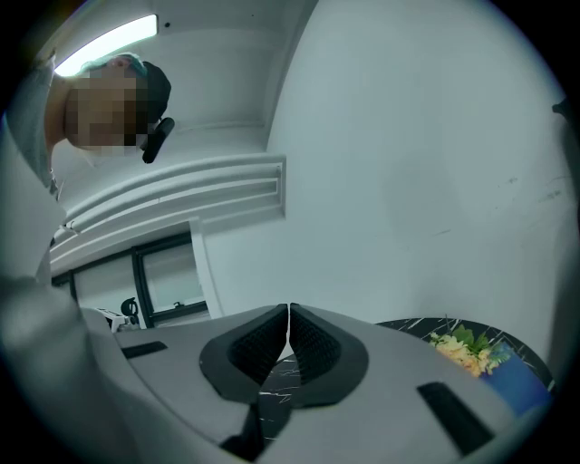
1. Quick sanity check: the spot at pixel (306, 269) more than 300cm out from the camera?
Nope
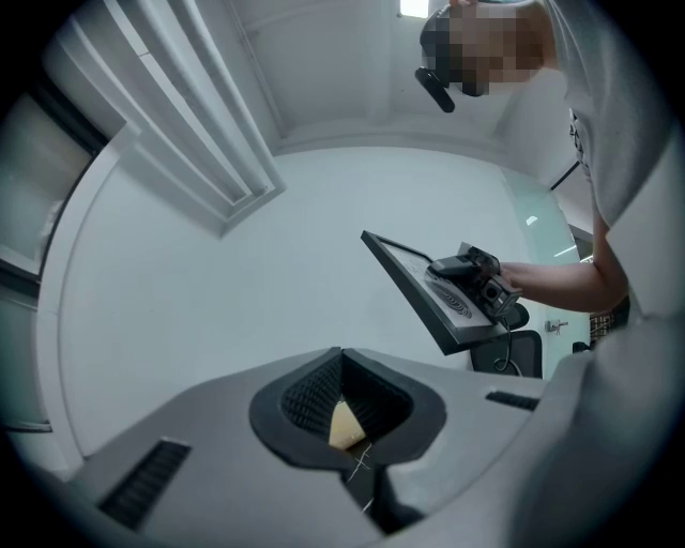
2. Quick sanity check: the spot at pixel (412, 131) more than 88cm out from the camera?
Yep
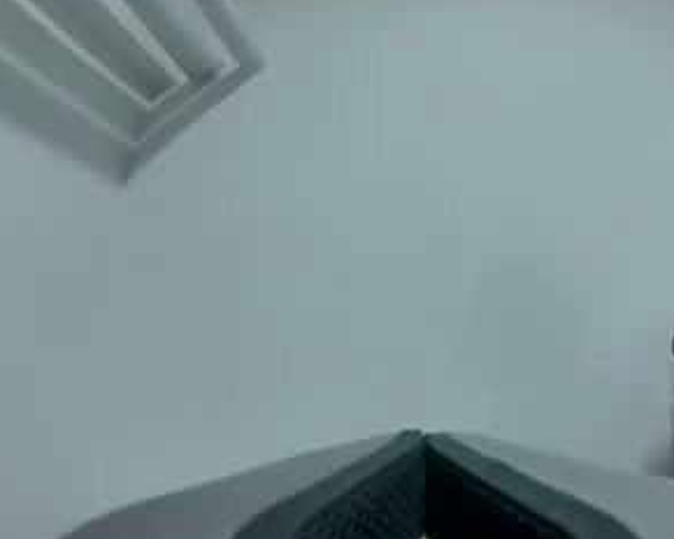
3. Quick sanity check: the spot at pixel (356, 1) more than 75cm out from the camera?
Yep
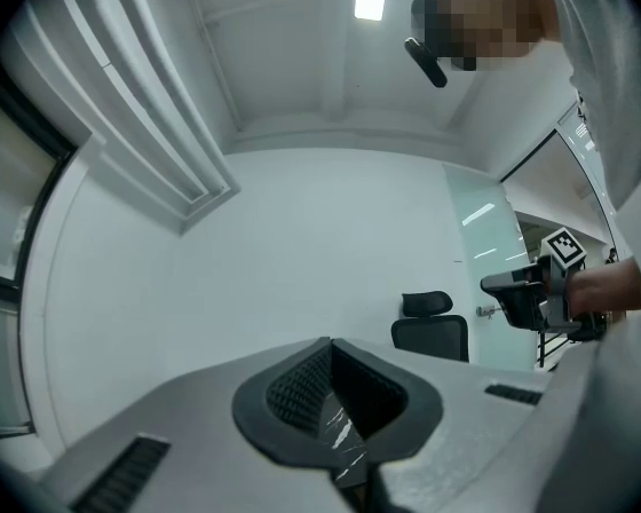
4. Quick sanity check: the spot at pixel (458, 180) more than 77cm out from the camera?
Yep
